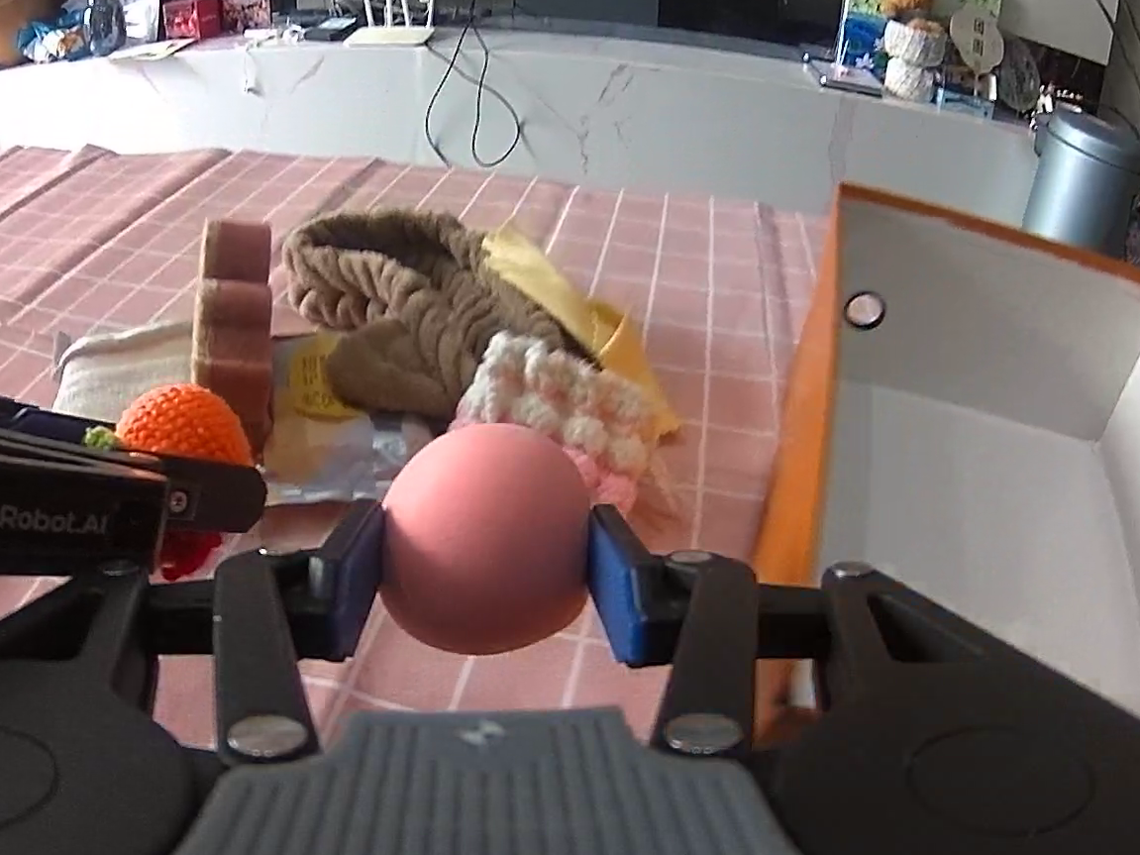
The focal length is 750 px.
To grasp the pink ball, what opening width is needed? That'd be about 0.035 m.
Report the point-to-point distance between the grey bin @ [1090, 176] and the yellow cloth @ [595, 324]. Estimated: 1.337 m.
Which lies at the greater depth: the grey bin or the pink ball? My answer is the grey bin.
How far into the scene is the yellow cloth, counting from the camera? Roughly 0.376 m from the viewpoint.
